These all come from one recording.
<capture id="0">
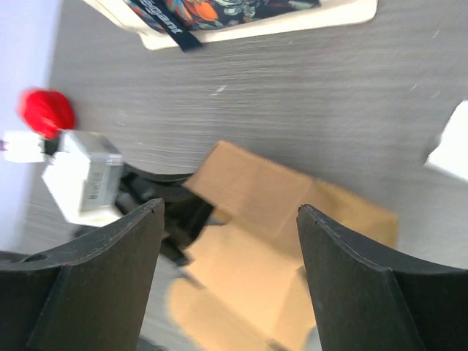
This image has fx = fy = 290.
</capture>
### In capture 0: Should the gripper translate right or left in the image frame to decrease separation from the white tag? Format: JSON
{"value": "left"}

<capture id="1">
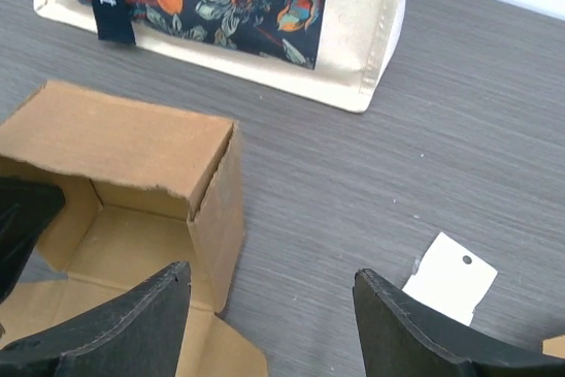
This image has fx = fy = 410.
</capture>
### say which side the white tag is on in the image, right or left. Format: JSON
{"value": "right"}

